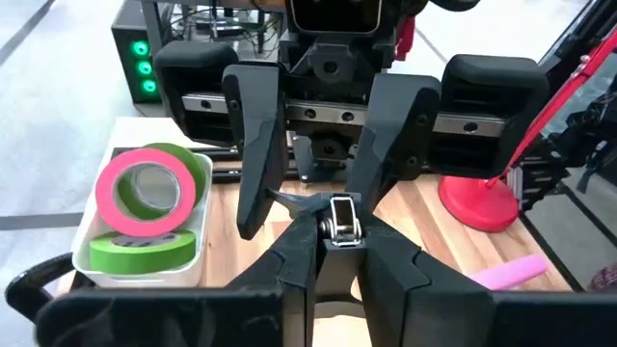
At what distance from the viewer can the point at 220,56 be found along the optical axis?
0.539 feet

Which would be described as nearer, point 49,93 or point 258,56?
point 49,93

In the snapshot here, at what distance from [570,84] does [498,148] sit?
1.342 feet

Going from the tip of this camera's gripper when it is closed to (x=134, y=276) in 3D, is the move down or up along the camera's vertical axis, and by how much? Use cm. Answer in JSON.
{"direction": "down", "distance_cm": 9.5}

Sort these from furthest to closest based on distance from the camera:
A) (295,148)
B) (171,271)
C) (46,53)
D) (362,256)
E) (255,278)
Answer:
(46,53) > (295,148) > (171,271) > (362,256) > (255,278)

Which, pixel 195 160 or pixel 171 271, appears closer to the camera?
pixel 171 271

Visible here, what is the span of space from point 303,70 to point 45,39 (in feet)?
11.037

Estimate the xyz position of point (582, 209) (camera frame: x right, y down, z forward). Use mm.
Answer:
(1834, 218, 2083)

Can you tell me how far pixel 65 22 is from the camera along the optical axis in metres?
2.770

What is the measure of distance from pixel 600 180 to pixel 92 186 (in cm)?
339.9

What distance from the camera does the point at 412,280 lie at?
2.43 inches

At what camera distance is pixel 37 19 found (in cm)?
271.9

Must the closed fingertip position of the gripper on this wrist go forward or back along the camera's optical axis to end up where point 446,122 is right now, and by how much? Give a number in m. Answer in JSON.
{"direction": "forward", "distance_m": 0.050}

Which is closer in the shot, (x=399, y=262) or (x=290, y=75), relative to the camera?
(x=399, y=262)

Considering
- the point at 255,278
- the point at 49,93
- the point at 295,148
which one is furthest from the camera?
the point at 49,93

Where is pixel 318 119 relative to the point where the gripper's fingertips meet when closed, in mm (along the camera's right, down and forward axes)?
(-6, -52, 70)

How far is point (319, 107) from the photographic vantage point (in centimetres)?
17.2

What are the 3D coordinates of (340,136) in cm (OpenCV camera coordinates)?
(1.9, -2.5, 19.4)

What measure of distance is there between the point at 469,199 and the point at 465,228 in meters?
0.062

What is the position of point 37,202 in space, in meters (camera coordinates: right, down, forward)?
(-1.300, 0.122, 1.466)

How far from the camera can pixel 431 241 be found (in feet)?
1.853

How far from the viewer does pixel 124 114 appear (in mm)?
2014

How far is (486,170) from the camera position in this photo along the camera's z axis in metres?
0.168

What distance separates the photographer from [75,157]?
1.695 m

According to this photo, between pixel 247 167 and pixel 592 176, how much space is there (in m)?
3.149

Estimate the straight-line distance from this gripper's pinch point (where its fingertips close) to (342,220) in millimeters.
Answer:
19

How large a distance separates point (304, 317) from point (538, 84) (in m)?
0.144
